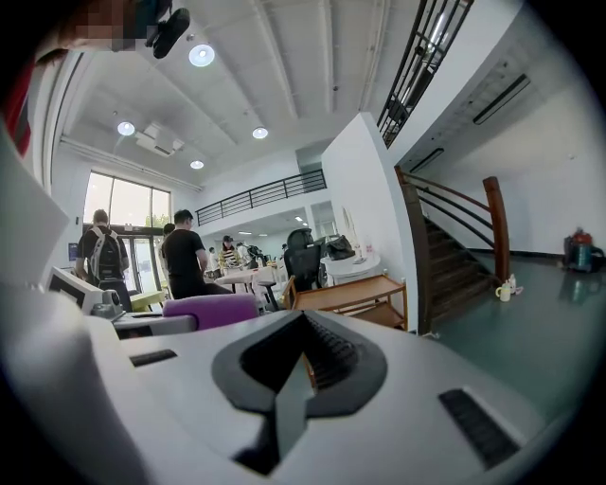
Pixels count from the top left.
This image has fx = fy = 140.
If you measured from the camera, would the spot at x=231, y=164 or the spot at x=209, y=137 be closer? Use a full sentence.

Between the spot at x=231, y=164 and the spot at x=209, y=137, the one closer to the camera is the spot at x=209, y=137.

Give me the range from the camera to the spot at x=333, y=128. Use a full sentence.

From the lens, the spot at x=333, y=128 is about 13.9 feet away.

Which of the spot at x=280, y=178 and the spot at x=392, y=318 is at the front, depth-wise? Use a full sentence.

In the comparison between the spot at x=280, y=178 and the spot at x=392, y=318, the closer to the camera is the spot at x=392, y=318.

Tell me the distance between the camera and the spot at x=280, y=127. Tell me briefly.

The spot at x=280, y=127 sits 14.4 feet from the camera.

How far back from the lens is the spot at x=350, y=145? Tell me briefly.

The spot at x=350, y=145 is at a depth of 4.3 feet.

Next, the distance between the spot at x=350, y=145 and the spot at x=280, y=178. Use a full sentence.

The spot at x=280, y=178 lies at a distance from the spot at x=350, y=145 of about 12.5 feet.

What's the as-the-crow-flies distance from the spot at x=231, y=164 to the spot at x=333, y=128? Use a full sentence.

The straight-line distance between the spot at x=231, y=164 and the spot at x=333, y=128 is 13.4 feet.

